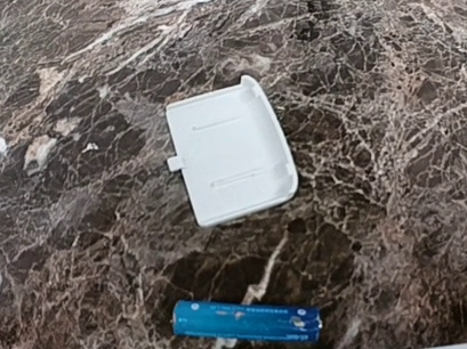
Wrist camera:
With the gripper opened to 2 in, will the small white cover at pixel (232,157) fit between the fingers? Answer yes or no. Yes
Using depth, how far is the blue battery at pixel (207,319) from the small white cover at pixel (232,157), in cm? 5.5 cm
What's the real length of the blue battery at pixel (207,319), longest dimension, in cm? 4.3 cm
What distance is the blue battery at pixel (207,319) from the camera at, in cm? 10.7 cm
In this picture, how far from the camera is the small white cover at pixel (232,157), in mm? 132 mm
